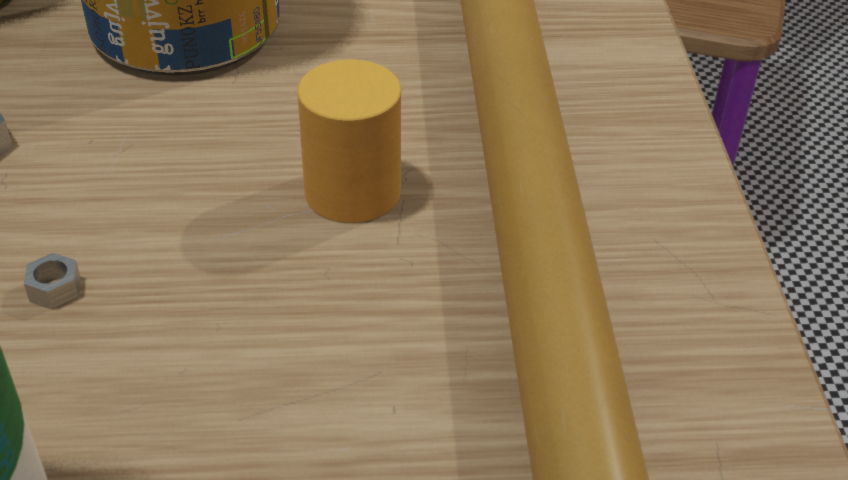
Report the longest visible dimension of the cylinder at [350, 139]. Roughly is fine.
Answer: 2 inches
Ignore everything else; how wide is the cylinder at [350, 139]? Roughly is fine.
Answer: 1 inch
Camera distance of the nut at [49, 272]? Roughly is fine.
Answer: 12 inches
